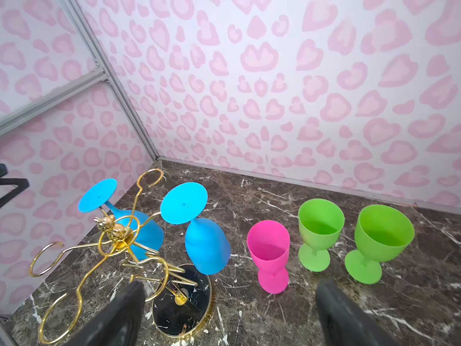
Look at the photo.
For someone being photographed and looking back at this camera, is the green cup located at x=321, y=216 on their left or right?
left

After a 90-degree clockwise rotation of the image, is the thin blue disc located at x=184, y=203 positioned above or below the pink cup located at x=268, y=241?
above

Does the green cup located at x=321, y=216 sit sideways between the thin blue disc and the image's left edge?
no

